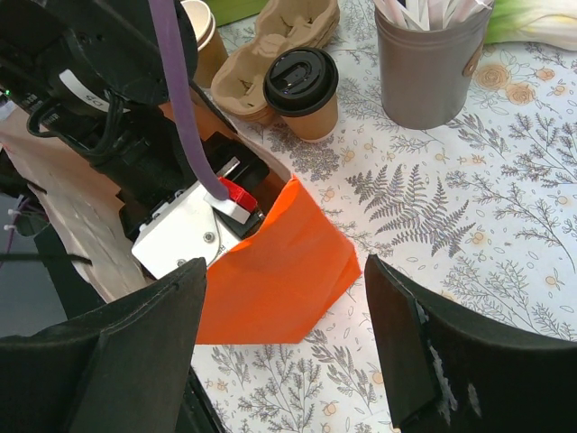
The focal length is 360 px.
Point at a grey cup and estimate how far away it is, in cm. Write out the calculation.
Pixel: (424, 68)
Opposite edges: (381, 70), (475, 69)
Size in pixels = √((475 − 381)² + (70 − 69)²) = 94 px
Actual size ≈ 9.6 cm
Depth = focal length × actual size / size in pixels = 360 × 9.6 / 94 = 36.8 cm
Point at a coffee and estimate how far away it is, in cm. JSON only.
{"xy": [302, 90], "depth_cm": 39.0}
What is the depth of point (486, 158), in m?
0.413
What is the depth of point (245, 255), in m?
0.188
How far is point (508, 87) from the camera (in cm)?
43.3
